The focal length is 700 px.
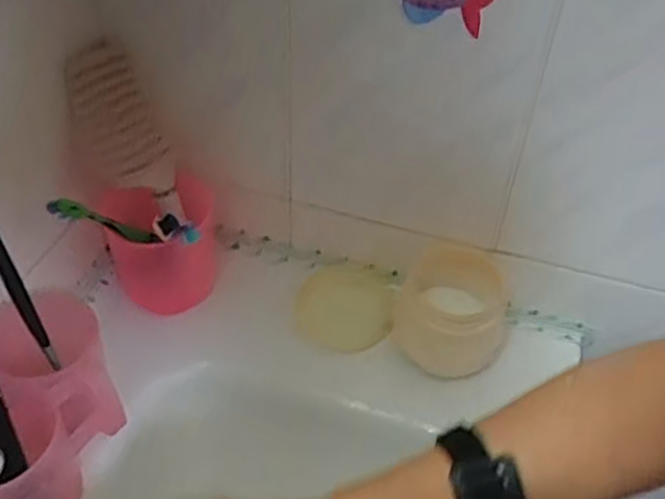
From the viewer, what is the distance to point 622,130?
0.524 meters

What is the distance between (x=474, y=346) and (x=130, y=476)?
34.3 cm

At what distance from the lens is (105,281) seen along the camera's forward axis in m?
0.691

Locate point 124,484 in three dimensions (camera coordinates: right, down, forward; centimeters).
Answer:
(-19.5, 22.1, 65.8)

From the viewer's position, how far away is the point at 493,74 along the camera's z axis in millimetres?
517

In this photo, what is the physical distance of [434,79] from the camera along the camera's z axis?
0.537 meters

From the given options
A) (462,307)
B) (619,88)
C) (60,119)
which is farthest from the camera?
(462,307)

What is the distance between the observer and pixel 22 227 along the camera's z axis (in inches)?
23.77

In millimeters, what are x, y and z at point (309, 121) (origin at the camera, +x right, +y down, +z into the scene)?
(-20, -113, 615)

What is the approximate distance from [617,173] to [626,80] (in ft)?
0.260

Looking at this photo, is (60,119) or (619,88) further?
(60,119)

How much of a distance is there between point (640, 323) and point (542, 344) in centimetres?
9.1

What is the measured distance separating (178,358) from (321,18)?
0.320 m

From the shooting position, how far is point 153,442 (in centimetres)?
65.6

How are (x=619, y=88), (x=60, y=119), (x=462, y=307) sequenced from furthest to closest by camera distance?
1. (x=462, y=307)
2. (x=60, y=119)
3. (x=619, y=88)

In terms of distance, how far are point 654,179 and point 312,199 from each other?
0.299m

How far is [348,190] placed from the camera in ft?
2.135

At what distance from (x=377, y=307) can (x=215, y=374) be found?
0.175m

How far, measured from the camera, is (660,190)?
1.790ft

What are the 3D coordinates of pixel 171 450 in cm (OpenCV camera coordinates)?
(-15.0, 18.8, 65.7)

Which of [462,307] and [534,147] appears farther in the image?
[462,307]

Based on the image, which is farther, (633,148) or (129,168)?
(129,168)

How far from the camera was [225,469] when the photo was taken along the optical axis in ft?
2.156
